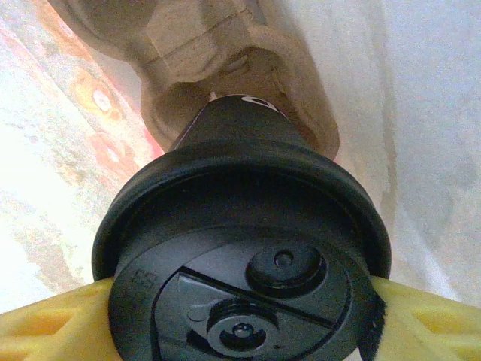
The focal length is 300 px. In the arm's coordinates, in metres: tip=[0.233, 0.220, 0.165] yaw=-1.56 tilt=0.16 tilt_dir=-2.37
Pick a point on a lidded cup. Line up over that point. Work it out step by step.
Lidded cup: pixel (240, 286)
Where the gripper would land: (241, 292)
Offset right in the image ≈ -0.001 m
Offset up in the image ≈ 0.017 m
Image right, in the arm's axes = (cos(yaw), sin(yaw)) = (cos(-1.56), sin(-1.56)) = (0.011, -1.000)
Image up, in the arm's axes = (-sin(yaw), cos(yaw)) = (1.000, 0.011)
Move = offset right × image right + offset up × image up = -0.001 × (0.011, -1.000) + 0.017 × (1.000, 0.011) = (0.017, 0.001) m
Goal = tip + move = (0.233, 0.220) + (0.017, 0.001) = (0.250, 0.221) m
Length of the move = √(0.017² + 0.001²) = 0.017 m
Lined up before the move (within 0.02 m)? 0.017 < 0.02, so yes
